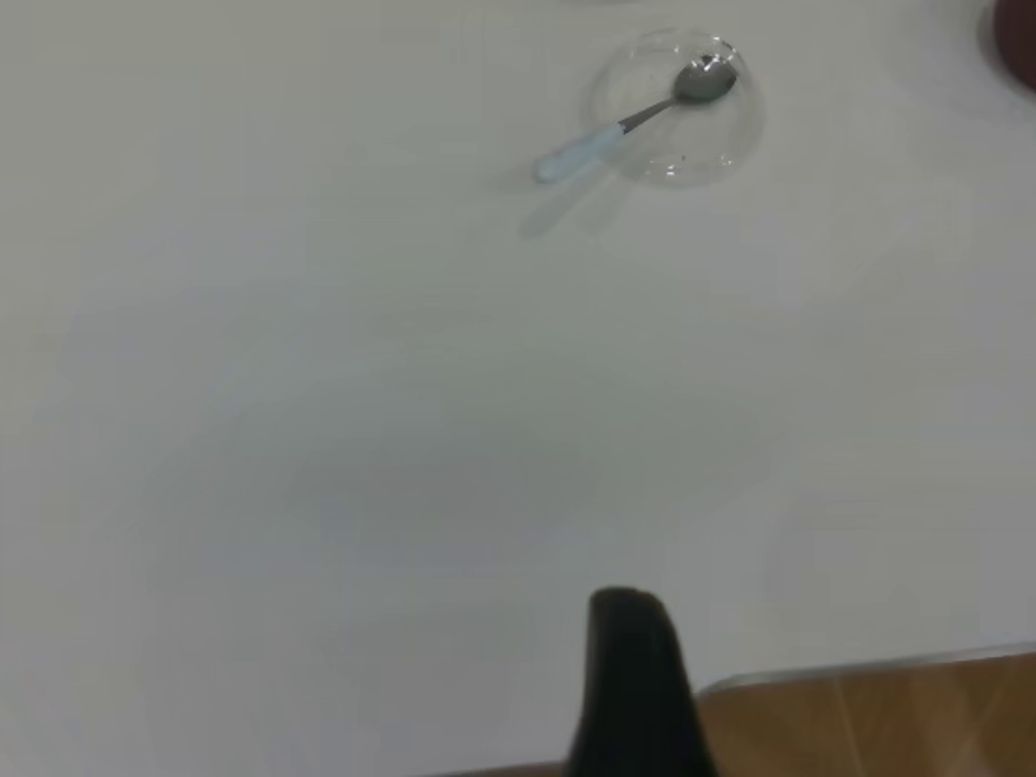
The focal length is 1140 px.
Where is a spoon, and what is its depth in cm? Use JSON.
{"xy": [709, 75], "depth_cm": 58.4}
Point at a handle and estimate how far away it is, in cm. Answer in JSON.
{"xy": [576, 154], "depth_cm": 56.8}
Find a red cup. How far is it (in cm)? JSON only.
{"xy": [1012, 27], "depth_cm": 56.0}
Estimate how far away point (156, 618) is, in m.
0.473
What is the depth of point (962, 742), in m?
1.331
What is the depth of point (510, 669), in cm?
46.1
